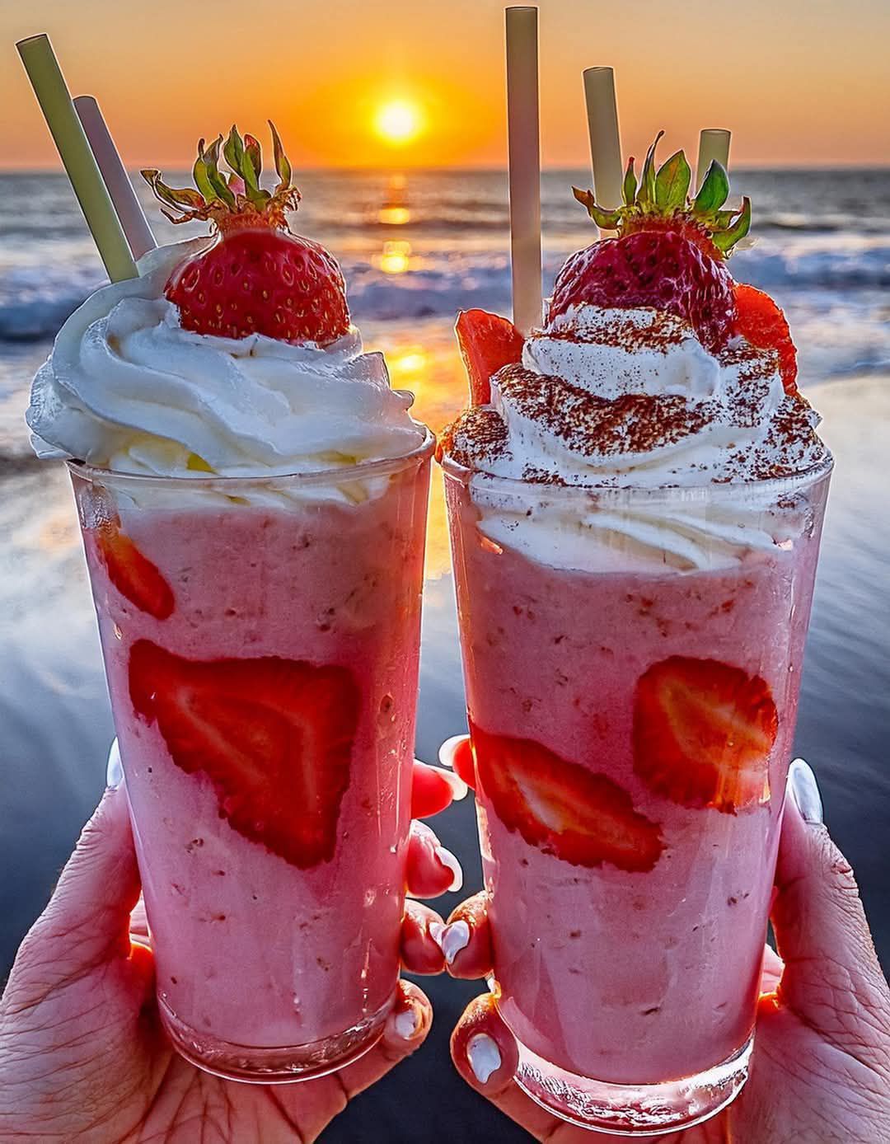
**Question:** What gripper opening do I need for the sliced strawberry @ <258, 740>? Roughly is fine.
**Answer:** ~4cm

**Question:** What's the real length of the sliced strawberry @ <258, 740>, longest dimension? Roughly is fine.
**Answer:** ~6cm

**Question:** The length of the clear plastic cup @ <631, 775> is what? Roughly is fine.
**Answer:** ~15cm

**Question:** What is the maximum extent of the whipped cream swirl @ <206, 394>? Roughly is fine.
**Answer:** ~9cm

